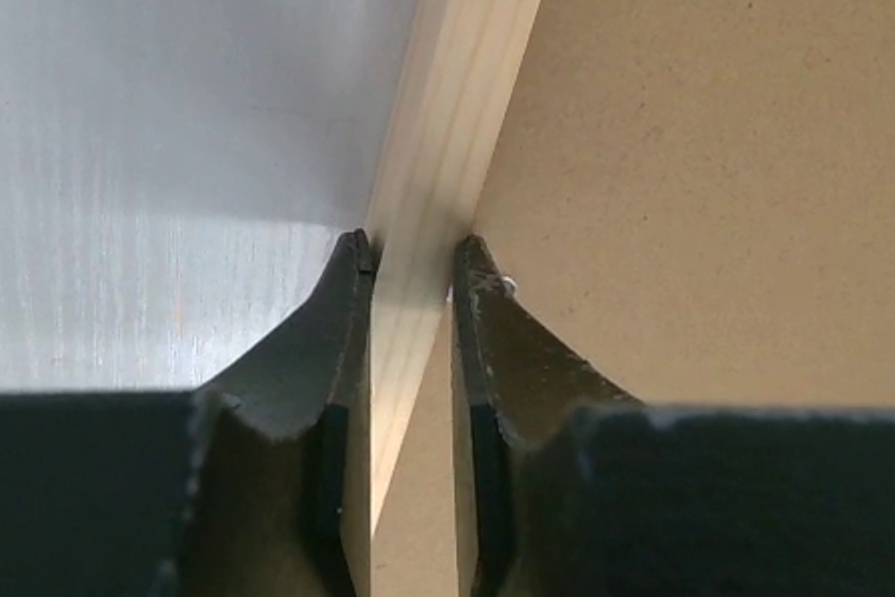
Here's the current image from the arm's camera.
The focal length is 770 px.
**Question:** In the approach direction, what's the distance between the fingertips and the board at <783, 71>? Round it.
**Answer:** About 3 centimetres.

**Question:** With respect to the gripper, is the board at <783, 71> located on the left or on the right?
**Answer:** Right.

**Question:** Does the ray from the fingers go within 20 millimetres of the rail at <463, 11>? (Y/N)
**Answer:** N.

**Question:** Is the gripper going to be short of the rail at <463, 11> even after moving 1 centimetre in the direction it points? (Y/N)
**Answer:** Y.

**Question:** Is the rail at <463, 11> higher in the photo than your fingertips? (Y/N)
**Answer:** Y.

